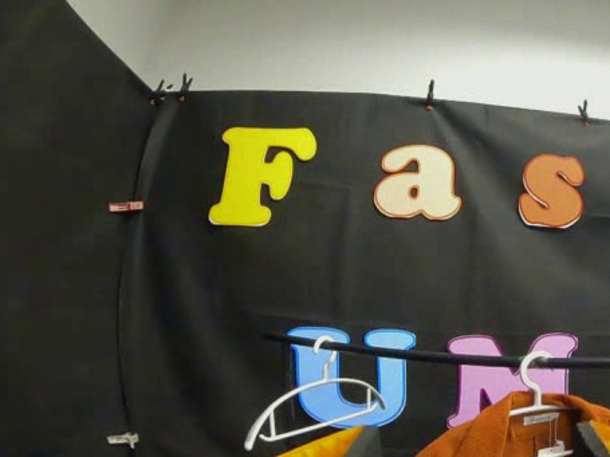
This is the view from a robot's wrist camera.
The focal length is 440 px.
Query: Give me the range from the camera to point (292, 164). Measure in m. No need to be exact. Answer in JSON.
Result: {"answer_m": 1.18}
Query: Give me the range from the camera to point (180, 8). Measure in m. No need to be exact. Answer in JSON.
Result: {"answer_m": 1.92}
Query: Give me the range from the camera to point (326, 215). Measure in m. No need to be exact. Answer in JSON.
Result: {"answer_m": 1.12}
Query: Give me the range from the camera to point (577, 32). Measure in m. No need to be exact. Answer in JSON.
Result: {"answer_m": 1.47}
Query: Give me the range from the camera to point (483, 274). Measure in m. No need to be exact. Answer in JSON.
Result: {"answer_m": 1.01}
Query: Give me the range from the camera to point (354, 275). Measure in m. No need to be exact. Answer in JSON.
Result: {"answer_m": 1.07}
